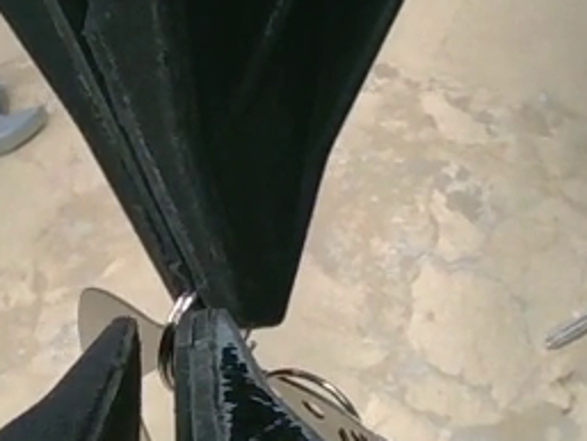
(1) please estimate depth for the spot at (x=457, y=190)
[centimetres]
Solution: ~46.3 cm
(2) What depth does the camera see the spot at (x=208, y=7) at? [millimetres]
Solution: ~122 mm
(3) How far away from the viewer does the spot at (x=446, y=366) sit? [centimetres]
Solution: ~40.1 cm
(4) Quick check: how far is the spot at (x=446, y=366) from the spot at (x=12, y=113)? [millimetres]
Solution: ~328 mm
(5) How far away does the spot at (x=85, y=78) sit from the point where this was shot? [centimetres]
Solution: ~12.2 cm
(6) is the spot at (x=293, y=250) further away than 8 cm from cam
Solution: yes
